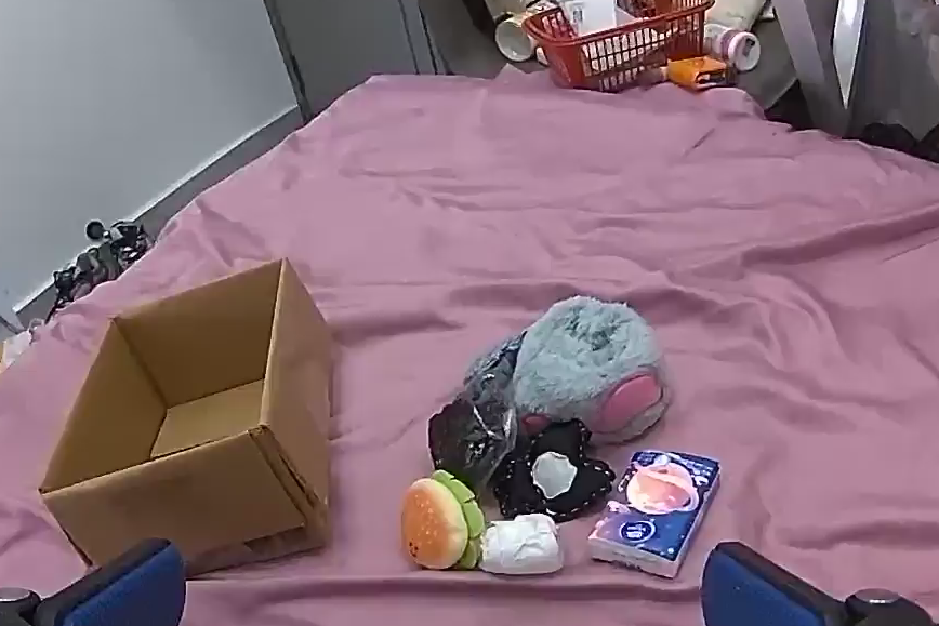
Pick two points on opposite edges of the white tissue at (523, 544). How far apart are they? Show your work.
Physical span ≈ 3.9 cm
Edge pixels: (481, 544), (558, 544)
Span in the image = 558 - 481 = 77 px
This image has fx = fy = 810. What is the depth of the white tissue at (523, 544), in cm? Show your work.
Distance from the camera = focal length * physical span / span in the image = 810 * 3.9 / 77 = 41.0 cm
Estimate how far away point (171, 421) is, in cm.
59.7
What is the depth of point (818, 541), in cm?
38.5
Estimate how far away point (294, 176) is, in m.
0.827
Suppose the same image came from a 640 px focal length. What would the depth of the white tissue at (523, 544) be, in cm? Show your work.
Distance from the camera = focal length * physical span / span in the image = 640 * 3.9 / 77 = 32.4 cm
